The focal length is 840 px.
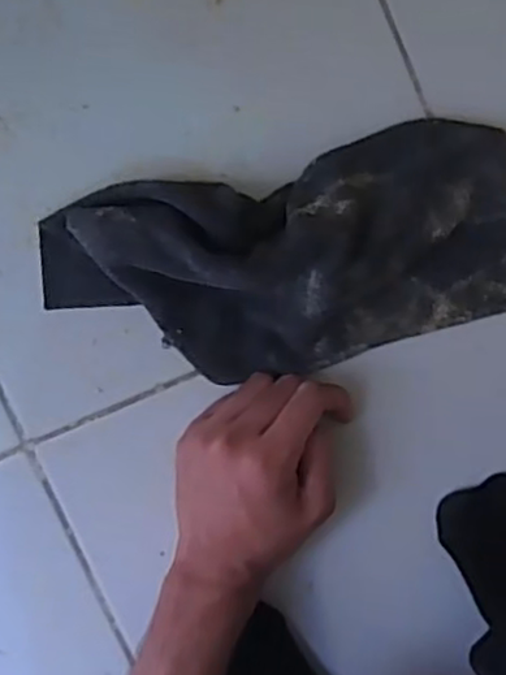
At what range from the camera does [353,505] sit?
516mm

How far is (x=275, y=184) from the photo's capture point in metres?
0.483

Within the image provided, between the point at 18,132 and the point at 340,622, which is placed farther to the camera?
the point at 340,622

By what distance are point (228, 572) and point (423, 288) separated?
0.635 feet

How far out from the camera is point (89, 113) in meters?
0.484

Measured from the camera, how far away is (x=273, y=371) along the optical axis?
499 millimetres

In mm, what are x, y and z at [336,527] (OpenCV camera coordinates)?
(51, 114, 521)

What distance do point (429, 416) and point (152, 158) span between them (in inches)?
8.88

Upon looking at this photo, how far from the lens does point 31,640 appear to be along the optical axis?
21.85 inches

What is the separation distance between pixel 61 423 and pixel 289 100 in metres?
0.237

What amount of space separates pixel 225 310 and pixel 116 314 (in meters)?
0.066

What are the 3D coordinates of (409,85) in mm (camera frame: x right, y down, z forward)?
(90, -146, 469)

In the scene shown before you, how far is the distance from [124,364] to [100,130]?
0.139 m

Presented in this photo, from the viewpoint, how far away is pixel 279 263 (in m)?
0.441

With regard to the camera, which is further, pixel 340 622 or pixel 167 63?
pixel 340 622

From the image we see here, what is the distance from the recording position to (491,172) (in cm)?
46.3

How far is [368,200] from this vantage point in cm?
45.7

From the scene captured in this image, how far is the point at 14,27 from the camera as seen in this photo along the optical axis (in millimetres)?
475

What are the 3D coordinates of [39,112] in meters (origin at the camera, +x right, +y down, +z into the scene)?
(-0.124, -0.131, 0.484)

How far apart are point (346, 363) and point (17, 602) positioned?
0.256 m
